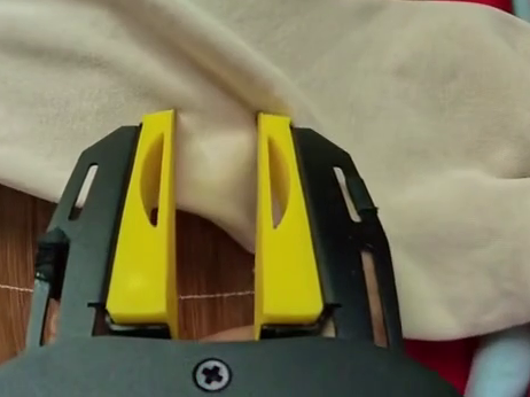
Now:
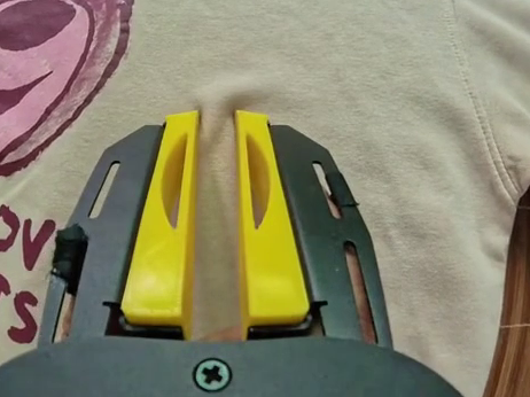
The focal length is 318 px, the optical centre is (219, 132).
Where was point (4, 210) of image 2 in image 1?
out of view
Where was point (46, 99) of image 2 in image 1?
out of view
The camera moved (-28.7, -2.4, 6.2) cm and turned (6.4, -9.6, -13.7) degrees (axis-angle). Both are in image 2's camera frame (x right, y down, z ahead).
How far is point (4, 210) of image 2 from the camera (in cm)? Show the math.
In image 1: out of view, so can't triangulate
Estimated depth ≈ 14.7 cm
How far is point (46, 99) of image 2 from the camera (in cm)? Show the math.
In image 1: out of view, so can't triangulate
Estimated depth ≈ 16.9 cm
